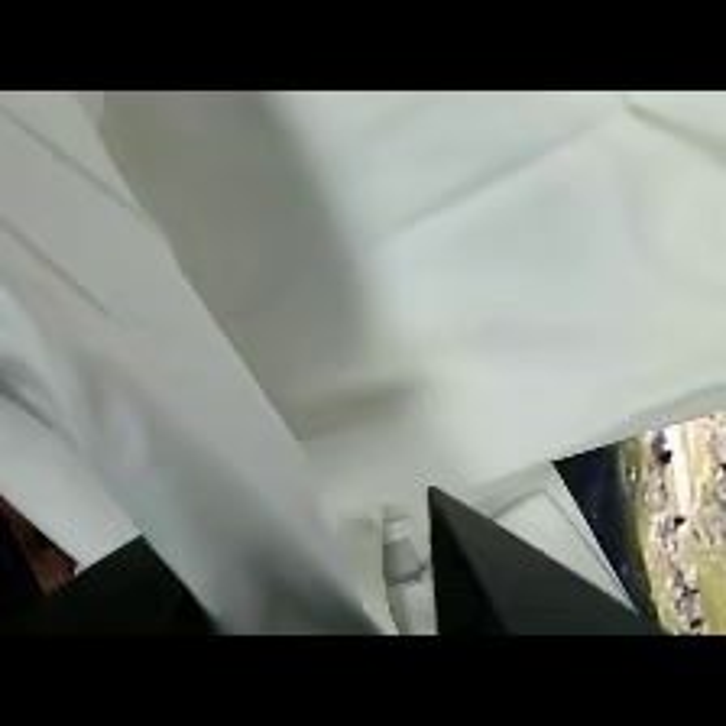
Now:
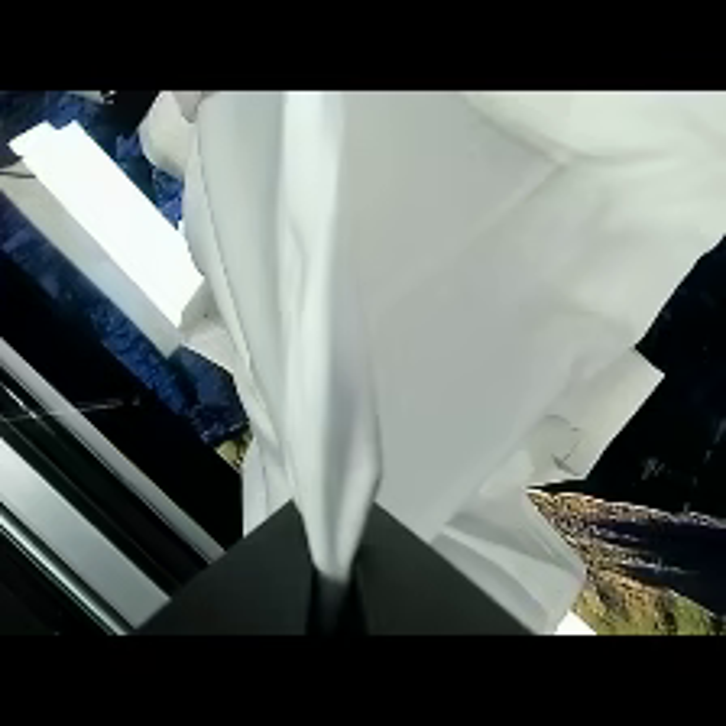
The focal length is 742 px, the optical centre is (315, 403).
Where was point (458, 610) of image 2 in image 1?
on the gripper
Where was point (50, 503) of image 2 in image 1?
out of view
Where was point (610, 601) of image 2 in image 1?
out of view
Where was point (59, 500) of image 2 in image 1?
out of view
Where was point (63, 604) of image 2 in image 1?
out of view
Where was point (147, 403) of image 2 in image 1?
out of view
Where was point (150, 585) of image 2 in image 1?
out of view
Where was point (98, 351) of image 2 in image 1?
out of view
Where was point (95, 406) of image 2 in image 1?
out of view
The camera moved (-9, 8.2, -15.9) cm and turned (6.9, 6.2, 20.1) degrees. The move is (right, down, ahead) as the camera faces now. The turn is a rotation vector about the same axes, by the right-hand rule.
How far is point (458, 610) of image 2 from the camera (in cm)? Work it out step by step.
Match in image 1: it moves with the camera, so can't triangulate
Estimated depth ≈ 12.8 cm
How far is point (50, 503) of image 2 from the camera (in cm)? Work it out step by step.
Match in image 1: out of view, so can't triangulate
Estimated depth ≈ 46.0 cm
